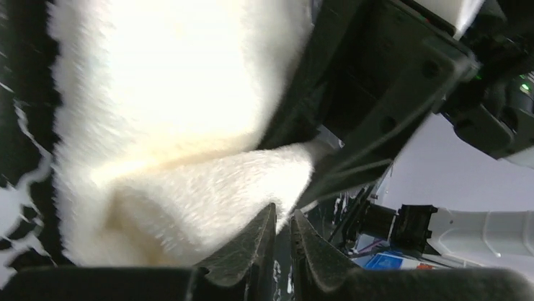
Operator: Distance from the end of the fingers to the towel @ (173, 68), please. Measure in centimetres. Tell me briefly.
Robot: Distance from the fingertips to the towel @ (173, 68): 8.0 centimetres.
